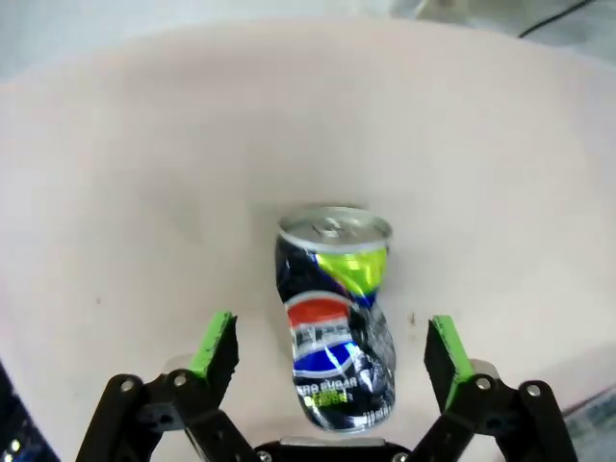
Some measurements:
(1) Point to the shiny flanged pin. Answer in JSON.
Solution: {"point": null}
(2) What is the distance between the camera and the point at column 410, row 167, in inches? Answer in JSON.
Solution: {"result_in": 7.1}
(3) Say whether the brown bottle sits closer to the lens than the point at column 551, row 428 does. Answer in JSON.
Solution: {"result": null}
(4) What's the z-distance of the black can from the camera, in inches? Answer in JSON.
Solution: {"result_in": 5.8}
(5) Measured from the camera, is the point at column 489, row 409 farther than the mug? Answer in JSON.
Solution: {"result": null}
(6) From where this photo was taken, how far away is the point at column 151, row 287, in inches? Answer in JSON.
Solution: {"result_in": 7.5}
